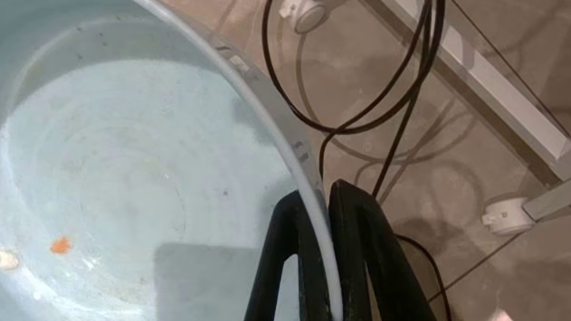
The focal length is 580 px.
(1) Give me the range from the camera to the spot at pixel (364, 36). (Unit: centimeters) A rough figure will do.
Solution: 73 centimeters
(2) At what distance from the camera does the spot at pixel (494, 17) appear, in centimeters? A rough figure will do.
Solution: 73 centimeters
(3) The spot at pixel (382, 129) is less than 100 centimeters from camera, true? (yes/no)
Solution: yes
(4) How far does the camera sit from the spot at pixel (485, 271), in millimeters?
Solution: 639 millimeters
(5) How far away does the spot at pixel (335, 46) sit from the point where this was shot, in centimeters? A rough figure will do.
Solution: 73 centimeters
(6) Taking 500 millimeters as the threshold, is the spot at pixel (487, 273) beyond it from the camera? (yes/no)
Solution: yes
